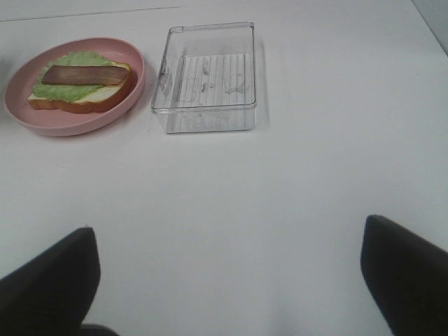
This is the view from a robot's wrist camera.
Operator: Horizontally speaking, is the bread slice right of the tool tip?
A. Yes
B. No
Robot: B
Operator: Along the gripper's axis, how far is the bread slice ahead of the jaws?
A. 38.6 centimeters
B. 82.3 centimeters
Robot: A
